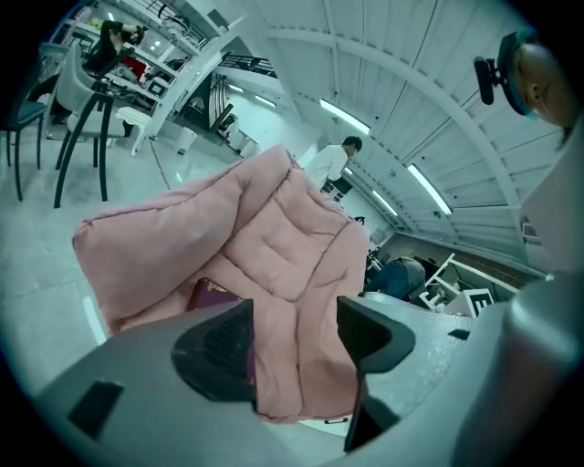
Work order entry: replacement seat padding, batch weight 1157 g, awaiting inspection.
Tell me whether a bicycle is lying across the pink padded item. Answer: No, there is no bicycle lying on the pink padded item.
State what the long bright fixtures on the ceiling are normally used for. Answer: Lighting the room
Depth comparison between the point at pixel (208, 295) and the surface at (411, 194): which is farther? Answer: The surface at (411, 194)
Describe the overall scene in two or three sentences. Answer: A wide-angle view shows a pink padded, cushion-like item just beyond a gripper's dark jaws, inside a large room with a ribbed, curved-looking ceiling and strip lights. Several people are around the room, including one in a white top standing in the background and one at the upper right whose face is partly in view. Tall seats and cluttered work surfaces are at the upper left.
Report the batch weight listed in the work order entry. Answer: The listed batch weight is 1157 g.
